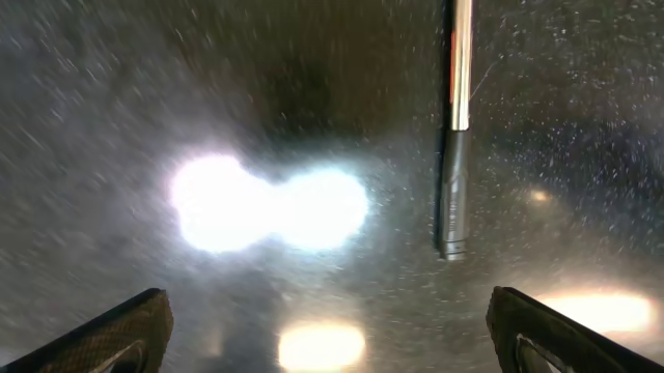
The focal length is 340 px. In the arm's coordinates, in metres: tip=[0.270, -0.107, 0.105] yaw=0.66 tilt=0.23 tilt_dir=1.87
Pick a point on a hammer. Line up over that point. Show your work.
Hammer: pixel (453, 197)
Going straight down, the gripper lands at: (318, 193)
Gap right in the picture ~ 0.079 m
Gap up in the picture ~ -0.001 m
Picture right, in the arm's axes = (cos(yaw), sin(yaw)) = (cos(0.66), sin(0.66)) = (0.790, 0.613)
Picture up, in the arm's axes = (-sin(yaw), cos(yaw)) = (-0.613, 0.790)
Move = gap right * picture right + gap up * picture up = 0.079 * (0.790, 0.613) + (-0.001) * (-0.613, 0.790) = (0.063, 0.048) m
Target = tip + move = (0.270, -0.107) + (0.063, 0.048) = (0.333, -0.059) m
Distance to move = sqrt(0.063**2 + 0.048**2) = 0.079 m
Already lined up (within 0.02 m)? 0.079 >= 0.02, so no
